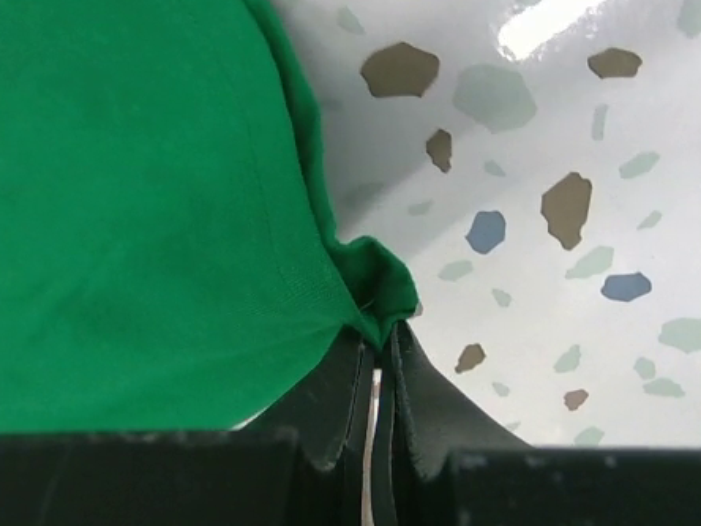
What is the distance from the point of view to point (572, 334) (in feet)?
0.703

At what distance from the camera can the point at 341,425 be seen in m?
0.081

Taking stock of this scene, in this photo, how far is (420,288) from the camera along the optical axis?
0.209 metres

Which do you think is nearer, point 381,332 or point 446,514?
point 446,514

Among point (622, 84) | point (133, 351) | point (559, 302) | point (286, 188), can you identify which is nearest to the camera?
point (622, 84)

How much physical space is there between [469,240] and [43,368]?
0.171 metres

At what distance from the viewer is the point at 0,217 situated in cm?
21.0

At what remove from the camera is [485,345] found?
22.1 cm

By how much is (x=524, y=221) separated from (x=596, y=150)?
3.0 centimetres

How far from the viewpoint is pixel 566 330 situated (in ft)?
0.701

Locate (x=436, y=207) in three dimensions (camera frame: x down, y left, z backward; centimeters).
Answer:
(-1.7, -2.7, -19.2)

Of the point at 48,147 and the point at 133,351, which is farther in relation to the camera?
the point at 133,351

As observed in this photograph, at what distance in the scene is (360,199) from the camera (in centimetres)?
19.4

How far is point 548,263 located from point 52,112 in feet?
0.523

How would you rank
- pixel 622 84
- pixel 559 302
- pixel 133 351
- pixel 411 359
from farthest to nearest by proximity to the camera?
pixel 133 351
pixel 559 302
pixel 622 84
pixel 411 359

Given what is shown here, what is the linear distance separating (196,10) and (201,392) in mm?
139

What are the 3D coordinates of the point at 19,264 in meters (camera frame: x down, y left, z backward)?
(0.001, 0.114, -0.220)

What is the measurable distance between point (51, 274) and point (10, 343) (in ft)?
0.139

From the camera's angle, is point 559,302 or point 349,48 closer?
point 349,48

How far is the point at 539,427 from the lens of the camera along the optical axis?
24.1 centimetres

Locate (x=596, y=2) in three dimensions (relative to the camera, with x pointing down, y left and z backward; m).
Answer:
(-0.067, -0.063, -0.154)

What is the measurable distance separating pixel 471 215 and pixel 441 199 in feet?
0.036

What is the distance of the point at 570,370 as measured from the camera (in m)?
0.223
